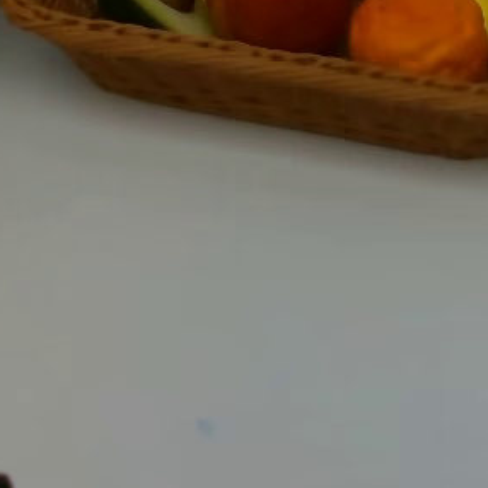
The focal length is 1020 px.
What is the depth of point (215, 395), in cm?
44.9
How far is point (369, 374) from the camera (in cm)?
46.0
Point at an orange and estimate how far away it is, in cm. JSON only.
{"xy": [420, 26], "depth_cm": 52.5}
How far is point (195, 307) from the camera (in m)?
0.481
